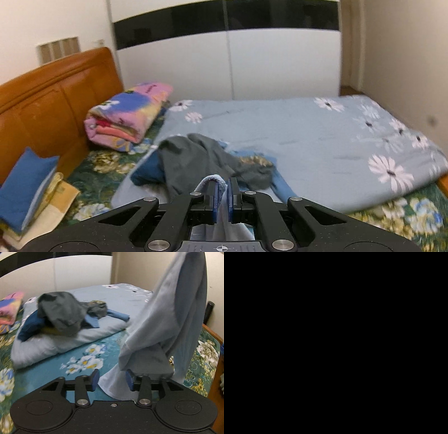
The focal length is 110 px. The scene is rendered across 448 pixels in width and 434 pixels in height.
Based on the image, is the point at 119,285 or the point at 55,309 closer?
the point at 55,309

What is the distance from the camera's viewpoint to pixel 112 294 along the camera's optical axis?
3.354 feet

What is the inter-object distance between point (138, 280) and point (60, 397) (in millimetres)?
3046

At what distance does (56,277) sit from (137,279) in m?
2.10

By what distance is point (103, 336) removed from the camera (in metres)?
0.56

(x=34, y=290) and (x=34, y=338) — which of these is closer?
(x=34, y=338)

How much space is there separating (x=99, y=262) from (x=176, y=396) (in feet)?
6.66

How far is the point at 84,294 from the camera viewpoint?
40.94 inches

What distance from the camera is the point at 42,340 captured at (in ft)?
1.41

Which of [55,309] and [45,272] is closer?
[55,309]

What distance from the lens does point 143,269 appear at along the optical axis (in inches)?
85.55

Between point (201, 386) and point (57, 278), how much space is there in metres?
1.98

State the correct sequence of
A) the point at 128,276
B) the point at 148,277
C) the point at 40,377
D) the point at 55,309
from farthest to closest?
the point at 128,276, the point at 148,277, the point at 55,309, the point at 40,377

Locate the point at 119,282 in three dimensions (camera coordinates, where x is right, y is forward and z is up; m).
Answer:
(0.231, 3.157, 2.049)

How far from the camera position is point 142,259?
6.710 feet

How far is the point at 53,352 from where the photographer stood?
1.426 ft

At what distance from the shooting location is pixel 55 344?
17.16 inches

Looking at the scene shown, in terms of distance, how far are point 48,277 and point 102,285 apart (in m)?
0.86

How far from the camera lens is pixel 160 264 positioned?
5.654ft

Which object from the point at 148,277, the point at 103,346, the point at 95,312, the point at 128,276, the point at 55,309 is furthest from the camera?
the point at 128,276

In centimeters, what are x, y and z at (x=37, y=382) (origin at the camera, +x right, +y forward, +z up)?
(-31.5, 34.0, -16.3)

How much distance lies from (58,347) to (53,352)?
0.112 feet

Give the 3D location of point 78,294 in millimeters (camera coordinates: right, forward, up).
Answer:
(-353, 1016, 513)
